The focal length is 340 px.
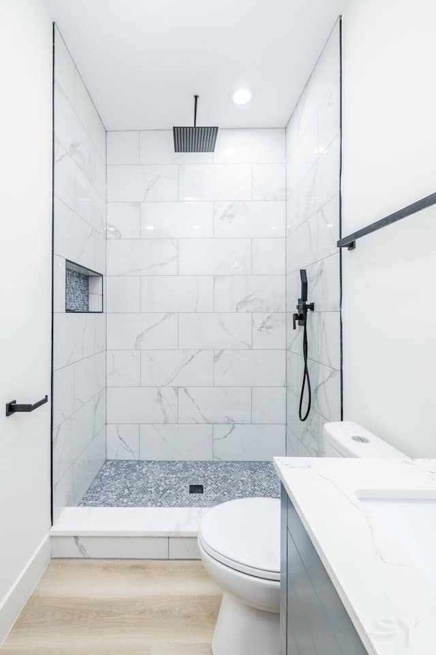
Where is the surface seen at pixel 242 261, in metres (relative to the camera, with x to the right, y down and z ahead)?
(0.19, -0.51, 2.58)

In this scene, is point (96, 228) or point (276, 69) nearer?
point (276, 69)

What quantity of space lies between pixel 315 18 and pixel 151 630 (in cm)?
282

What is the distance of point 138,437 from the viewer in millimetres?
2592

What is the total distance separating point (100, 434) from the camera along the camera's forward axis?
97.0 inches

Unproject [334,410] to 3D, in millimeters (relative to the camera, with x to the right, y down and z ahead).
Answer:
(590, 418, 1695)

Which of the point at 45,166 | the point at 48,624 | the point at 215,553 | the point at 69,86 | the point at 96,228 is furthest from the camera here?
the point at 96,228

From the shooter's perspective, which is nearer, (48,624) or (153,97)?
(48,624)

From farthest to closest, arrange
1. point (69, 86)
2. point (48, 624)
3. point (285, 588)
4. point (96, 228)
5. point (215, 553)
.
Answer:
point (96, 228)
point (69, 86)
point (48, 624)
point (215, 553)
point (285, 588)

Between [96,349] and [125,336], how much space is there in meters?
0.28

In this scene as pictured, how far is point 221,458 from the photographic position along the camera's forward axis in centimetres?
259

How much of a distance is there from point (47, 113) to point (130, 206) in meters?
0.98

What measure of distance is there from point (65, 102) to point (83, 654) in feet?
8.23

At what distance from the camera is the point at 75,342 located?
78.4 inches

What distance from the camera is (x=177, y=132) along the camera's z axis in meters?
2.19

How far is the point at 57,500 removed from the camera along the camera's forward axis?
173 centimetres

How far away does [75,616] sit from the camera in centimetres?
137

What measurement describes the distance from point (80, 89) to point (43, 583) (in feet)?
8.70

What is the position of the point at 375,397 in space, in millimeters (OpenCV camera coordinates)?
(620, 276, 1327)

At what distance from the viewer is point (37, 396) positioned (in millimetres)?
1519

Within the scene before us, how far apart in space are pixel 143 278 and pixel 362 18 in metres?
1.90

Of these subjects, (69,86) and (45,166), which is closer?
(45,166)

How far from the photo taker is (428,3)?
1.01m
